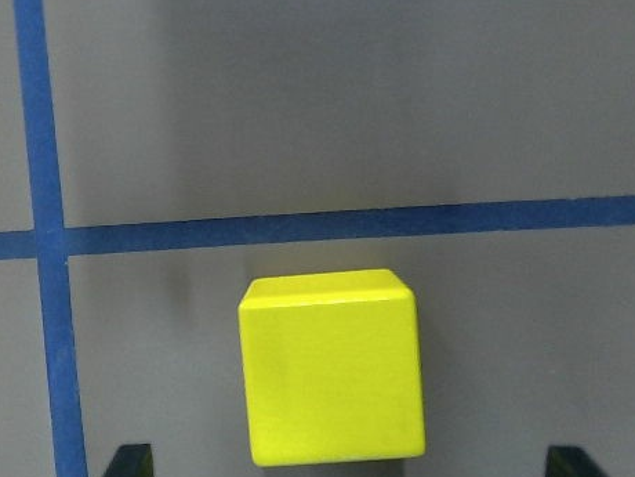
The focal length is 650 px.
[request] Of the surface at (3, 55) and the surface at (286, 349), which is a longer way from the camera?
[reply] The surface at (3, 55)
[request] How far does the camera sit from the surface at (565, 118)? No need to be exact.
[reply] Approx. 23 centimeters
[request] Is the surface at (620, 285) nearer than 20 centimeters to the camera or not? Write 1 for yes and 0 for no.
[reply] 0
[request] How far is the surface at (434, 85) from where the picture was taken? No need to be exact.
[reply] Approx. 23 centimeters
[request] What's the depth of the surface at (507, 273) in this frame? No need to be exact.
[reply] Approx. 24 centimeters
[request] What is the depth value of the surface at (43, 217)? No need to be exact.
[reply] Approx. 23 centimeters
